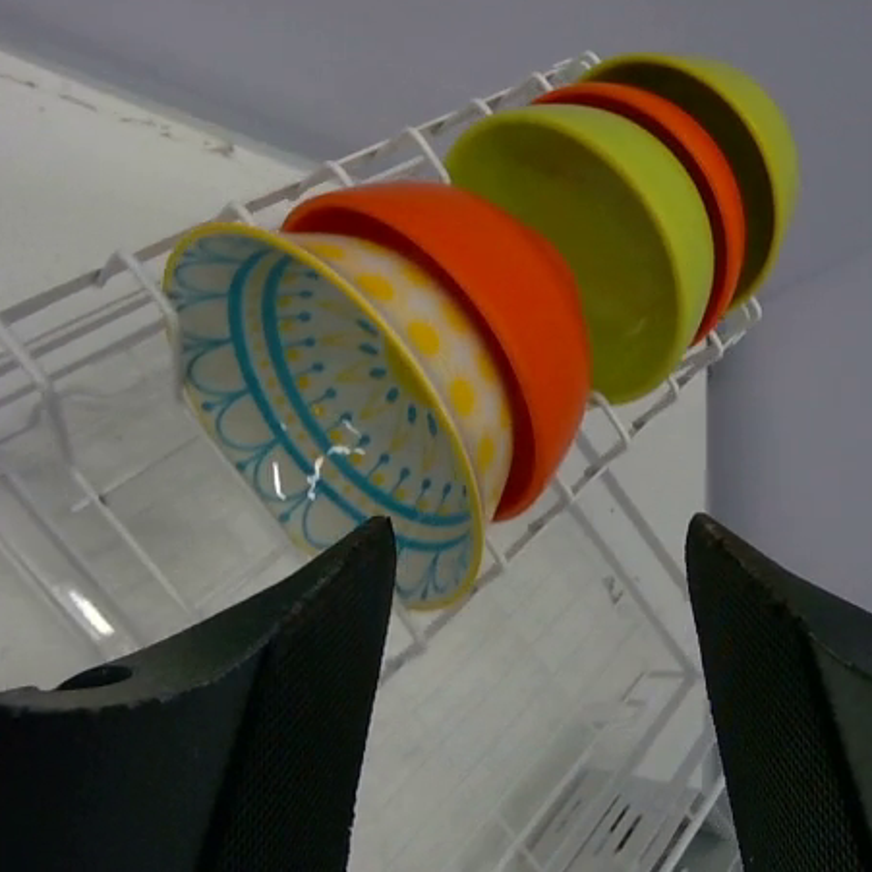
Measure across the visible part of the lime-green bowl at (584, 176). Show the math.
Real size: about 9.3 cm
Edges: (523, 109), (685, 345)
Size in the image = sqrt((685 - 523)^2 + (345 - 109)^2) = 286 px
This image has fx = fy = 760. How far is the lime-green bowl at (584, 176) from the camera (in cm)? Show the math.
Distance = focal length * real size / size in the image = 760 * 9.3 / 286 = 24.7 cm
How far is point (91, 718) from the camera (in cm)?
5.1
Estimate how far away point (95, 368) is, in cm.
43.8
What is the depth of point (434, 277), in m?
0.19
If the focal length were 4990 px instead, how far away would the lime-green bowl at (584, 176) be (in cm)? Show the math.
Distance = focal length * real size / size in the image = 4990 * 9.3 / 286 = 162.3 cm
